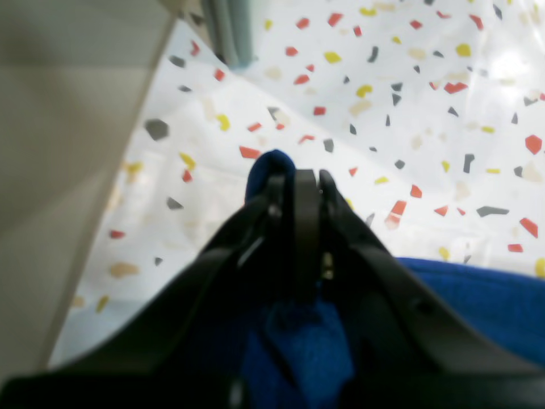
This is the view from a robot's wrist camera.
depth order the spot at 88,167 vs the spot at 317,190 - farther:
the spot at 88,167
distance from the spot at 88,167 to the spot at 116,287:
79 mm
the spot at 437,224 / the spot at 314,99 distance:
116 mm
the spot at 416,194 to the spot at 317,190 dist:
113 mm
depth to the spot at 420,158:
197 mm
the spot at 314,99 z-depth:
211 mm
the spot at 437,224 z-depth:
186 mm
